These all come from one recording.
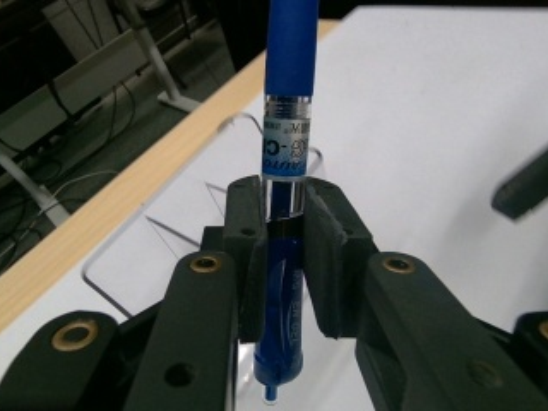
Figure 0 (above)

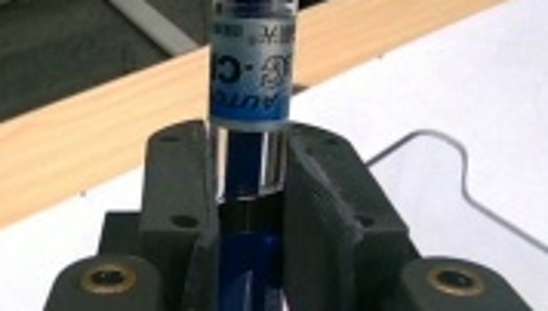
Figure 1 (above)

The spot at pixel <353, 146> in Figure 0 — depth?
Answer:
The camera is 33.1 cm from the spot at pixel <353, 146> in Figure 0.
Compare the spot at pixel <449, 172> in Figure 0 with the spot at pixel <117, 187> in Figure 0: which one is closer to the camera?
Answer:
Pretty sure it's the spot at pixel <449, 172> in Figure 0.
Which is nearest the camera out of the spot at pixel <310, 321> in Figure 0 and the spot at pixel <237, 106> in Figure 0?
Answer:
The spot at pixel <310, 321> in Figure 0 is closer to the camera.
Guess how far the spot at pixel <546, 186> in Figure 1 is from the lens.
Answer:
Looks like 33.8 cm.
